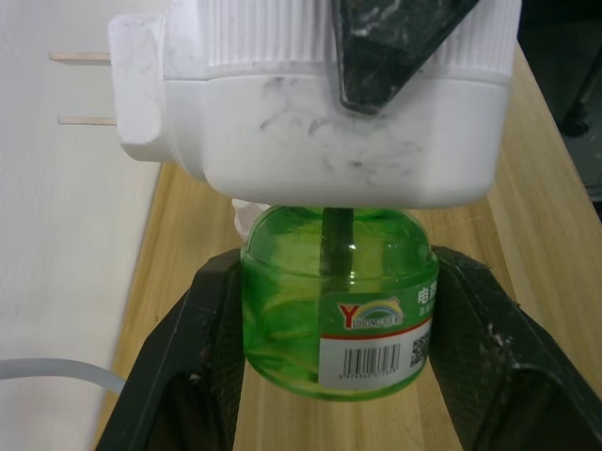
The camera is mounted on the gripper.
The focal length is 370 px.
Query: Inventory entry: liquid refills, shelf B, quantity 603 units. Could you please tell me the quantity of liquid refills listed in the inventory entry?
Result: The entry lists 603 units of liquid refills.
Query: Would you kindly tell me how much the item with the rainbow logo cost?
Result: I'm sorry, but the photo doesn't show what it cost.
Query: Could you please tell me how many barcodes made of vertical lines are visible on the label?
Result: One barcode.
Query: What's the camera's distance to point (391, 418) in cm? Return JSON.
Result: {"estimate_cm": 17.9}
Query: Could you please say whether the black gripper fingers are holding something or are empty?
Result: The black gripper fingers are holding something between them.
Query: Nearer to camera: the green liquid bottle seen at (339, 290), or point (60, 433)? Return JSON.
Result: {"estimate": "green liquid bottle seen at (339, 290)"}
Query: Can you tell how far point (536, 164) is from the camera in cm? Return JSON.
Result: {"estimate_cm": 21.7}
